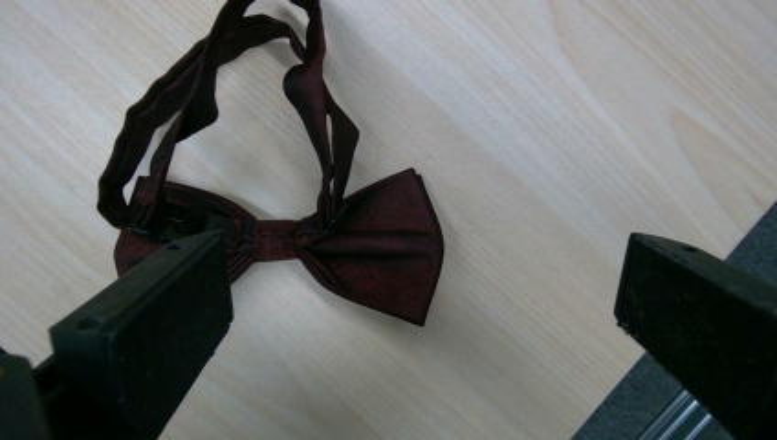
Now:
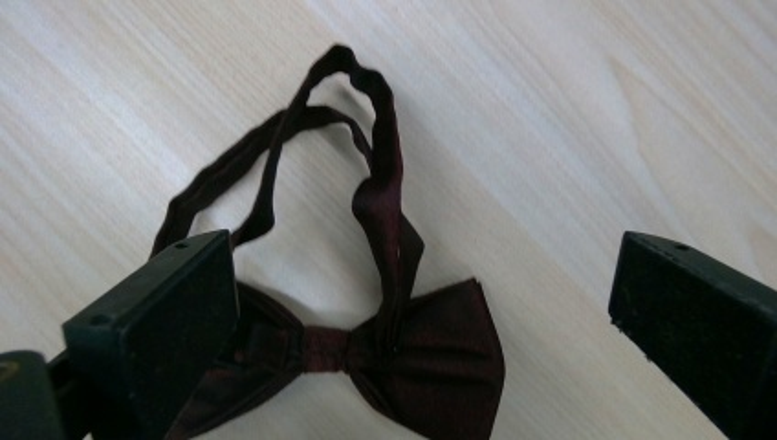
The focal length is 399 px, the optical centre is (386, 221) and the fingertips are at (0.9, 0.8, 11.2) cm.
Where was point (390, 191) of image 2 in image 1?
[313, 67]
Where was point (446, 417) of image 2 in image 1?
[389, 287]
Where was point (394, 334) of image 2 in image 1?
[333, 210]
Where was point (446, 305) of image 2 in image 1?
[386, 193]
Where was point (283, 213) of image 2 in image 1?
[234, 123]
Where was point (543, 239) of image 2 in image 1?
[477, 133]
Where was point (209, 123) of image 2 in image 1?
[163, 47]
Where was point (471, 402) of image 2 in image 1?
[412, 272]
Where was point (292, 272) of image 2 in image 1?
[246, 178]
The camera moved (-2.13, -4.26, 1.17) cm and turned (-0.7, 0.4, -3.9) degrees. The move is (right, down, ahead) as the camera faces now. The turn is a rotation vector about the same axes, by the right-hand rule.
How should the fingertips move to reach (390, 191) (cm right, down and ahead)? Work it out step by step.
Same point in image 1: (313, 67)
Lens distortion: small
With the camera's turn undone = (313, 67) rotated by (0.7, -0.4, 3.9) degrees = (321, 56)
Parallax in y = 56 - 191 = -135 px
Pixels from centre = 56 - 221 = -165 px
Depth = (focal length * move down - pixels from centre * move ahead) / parallax = (399 * (-4.26) - (-165) * 1.17) / (-135) = (-1699.74 - (-193.05)) / (-135) = -1506.69 / (-135) = 11.2 cm
Right of the camera = (x - centre x) * depth / focal length = (390 - 386) * 11.2 / 399 = 0.1 cm
Down from the camera = (y - centre y) * depth / focal length = (191 - 221) * 11.2 / 399 = -0.8 cm
From the fingertips = (right, down, depth) - fingertips = (0.1, -0.8, 11.2) - (0.9, 0.8, 11.2) = (-0.8, -1.6, 0.0) cm
Would closing now pinch that exact spot? maybe
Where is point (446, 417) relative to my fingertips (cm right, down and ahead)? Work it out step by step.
Same point in image 1: (389, 287)
Lens distortion: small
With the camera's turn undone = (389, 287) rotated by (0.7, -0.4, 3.9) degrees = (382, 282)
Parallax in y = 282 - 417 = -135 px
Pixels from centre = 282 - 221 = 61 px
Depth = (focal length * move down - pixels from centre * move ahead) / parallax = (399 * (-4.26) - 61 * 1.17) / (-135) = (-1699.74 - 71.37) / (-135) = -1771.11 / (-135) = 13.1 cm
Right of the camera = (x - centre x) * depth / focal length = (446 - 386) * 13.1 / 399 = 2.0 cm
Down from the camera = (y - centre y) * depth / focal length = (417 - 221) * 13.1 / 399 = 6.4 cm
From the fingertips = (right, down, depth) - fingertips = (2.0, 6.4, 13.1) - (0.9, 0.8, 11.2) = (1.1, 5.6, 1.9) cm
Would closing now pinch that exact spot? no
